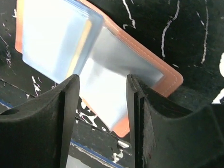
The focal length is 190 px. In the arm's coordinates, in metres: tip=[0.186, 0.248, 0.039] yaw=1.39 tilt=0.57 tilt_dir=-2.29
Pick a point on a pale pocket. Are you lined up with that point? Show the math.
Pale pocket: pixel (118, 66)
Where the gripper would land: (109, 69)
Offset right in the image ≈ 0.007 m
Offset up in the image ≈ 0.005 m
Image right, in the arm's axes = (cos(yaw), sin(yaw)) = (cos(1.39), sin(1.39)) = (0.180, 0.984)
Image up, in the arm's axes = (-sin(yaw), cos(yaw)) = (-0.984, 0.180)
Move = offset right × image right + offset up × image up = 0.007 × (0.180, 0.984) + 0.005 × (-0.984, 0.180) = (-0.004, 0.008) m
New position = tip + move = (0.186, 0.248) + (-0.004, 0.008) = (0.182, 0.256) m
Distance to move = √((-0.004)² + 0.008²) = 0.009 m
Lined up (within 0.02 m)? 0.009 < 0.02, so yes
